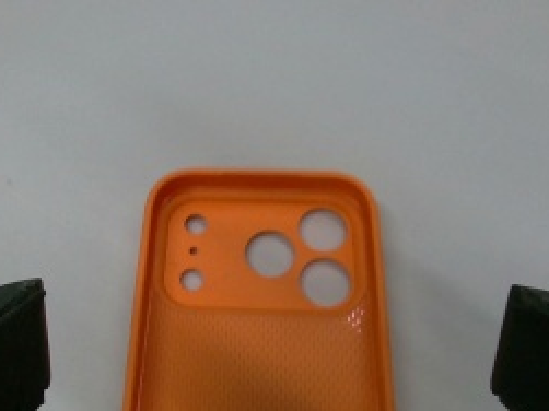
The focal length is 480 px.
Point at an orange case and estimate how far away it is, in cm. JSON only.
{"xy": [259, 370], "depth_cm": 14.4}
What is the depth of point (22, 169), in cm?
17.9
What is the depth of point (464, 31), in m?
0.198
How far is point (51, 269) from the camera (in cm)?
16.2
